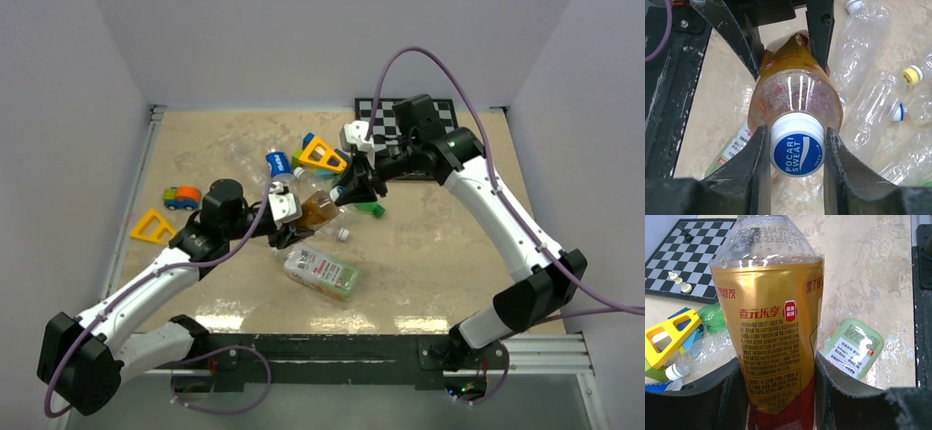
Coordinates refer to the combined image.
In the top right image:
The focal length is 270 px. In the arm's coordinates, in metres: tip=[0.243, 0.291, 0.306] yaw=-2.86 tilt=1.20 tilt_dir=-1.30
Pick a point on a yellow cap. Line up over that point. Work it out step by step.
Yellow cap: at (911, 74)
Going straight down, the gripper lands at: (795, 171)
Gap right in the image ≈ 0.186 m
Gap up in the image ≈ 0.149 m
Image right, in the arm's axes = (cos(yaw), sin(yaw)) = (cos(-2.86), sin(-2.86)) = (-0.961, -0.278)
Image up, in the arm's axes = (-sin(yaw), cos(yaw)) = (0.278, -0.961)
Move = gap right · image right + gap up · image up = 0.186 · (-0.961, -0.278) + 0.149 · (0.278, -0.961) = (-0.137, -0.195) m
New position = tip + move = (0.243, 0.291) + (-0.137, -0.195) = (0.106, 0.096) m
Distance to move = √((-0.137)² + (-0.195)²) = 0.238 m
Lined up before moving (within 0.02 m)? 0.238 ≥ 0.02, so no
